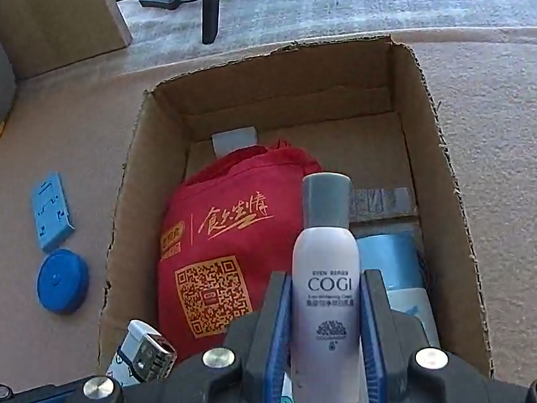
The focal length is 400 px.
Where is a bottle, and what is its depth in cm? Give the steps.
Pixel: (327, 273)
Opposite edges: (293, 291), (358, 291)
Size in the image = 358 - 293 = 65 px
Real size ≈ 1.8 cm
Distance from the camera = focal length · real size / size in the image = 400 · 1.8 / 65 = 11.1 cm
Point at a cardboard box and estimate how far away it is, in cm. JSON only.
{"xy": [352, 102], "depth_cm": 25.9}
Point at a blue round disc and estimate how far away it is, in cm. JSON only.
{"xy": [62, 281], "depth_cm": 23.8}
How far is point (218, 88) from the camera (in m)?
0.246
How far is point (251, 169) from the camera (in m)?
0.206
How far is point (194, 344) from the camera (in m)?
0.179
